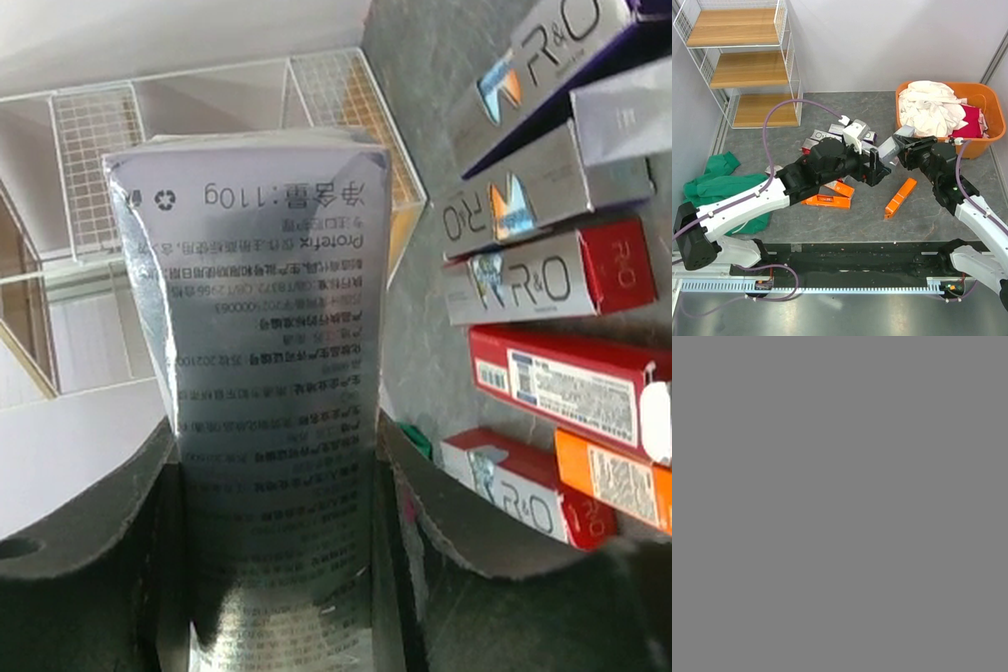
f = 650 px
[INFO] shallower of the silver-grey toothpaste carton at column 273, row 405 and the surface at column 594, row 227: silver-grey toothpaste carton at column 273, row 405
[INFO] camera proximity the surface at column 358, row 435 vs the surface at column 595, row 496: surface at column 358, row 435
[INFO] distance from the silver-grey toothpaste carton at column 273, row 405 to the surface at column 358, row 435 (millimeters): 18
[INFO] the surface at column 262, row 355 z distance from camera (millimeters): 100
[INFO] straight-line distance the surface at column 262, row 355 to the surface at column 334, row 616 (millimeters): 52
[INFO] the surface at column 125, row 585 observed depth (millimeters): 66
